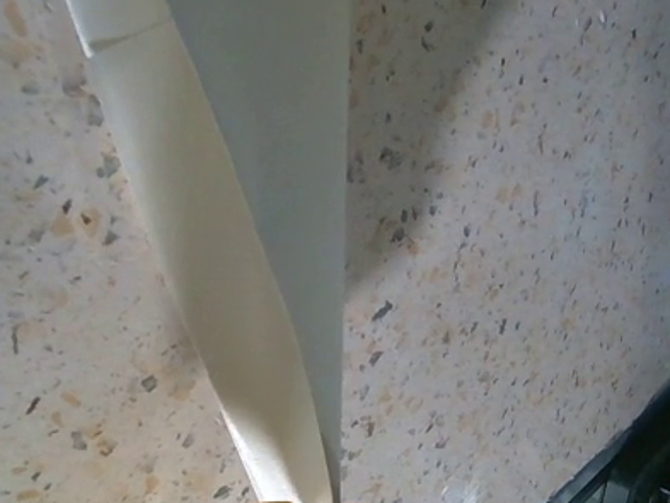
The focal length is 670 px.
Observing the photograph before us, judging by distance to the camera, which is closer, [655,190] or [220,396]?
[220,396]

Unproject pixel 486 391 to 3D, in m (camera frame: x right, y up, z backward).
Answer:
(0.037, -0.035, -0.163)

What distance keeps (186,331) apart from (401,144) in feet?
0.163

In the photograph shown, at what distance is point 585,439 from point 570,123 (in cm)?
12.2

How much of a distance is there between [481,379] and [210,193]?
0.318ft

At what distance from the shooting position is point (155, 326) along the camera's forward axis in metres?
0.088

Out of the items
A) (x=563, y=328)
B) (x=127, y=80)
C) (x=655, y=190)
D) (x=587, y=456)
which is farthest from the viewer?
(x=587, y=456)

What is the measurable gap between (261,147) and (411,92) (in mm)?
35

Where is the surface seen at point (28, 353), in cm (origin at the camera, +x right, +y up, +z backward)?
(-3.6, -1.2, -7.5)

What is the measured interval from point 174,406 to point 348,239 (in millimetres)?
39

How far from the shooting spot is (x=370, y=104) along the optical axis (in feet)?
0.353

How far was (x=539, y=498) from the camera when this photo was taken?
8.30 inches

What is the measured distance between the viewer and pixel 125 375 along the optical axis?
86 millimetres

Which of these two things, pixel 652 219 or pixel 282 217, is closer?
pixel 282 217

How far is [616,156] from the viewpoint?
0.183 m

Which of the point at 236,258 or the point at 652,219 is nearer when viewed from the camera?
the point at 236,258

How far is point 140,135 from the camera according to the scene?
78 mm

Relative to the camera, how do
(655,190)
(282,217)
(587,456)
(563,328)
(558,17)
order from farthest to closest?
(587,456)
(655,190)
(563,328)
(558,17)
(282,217)

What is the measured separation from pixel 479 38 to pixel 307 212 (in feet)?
0.167

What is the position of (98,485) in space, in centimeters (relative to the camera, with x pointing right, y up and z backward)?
(-3.2, -3.2, -8.7)

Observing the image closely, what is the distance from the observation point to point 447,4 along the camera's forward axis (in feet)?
0.378

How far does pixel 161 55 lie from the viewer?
0.078 metres

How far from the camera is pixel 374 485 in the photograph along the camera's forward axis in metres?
0.137
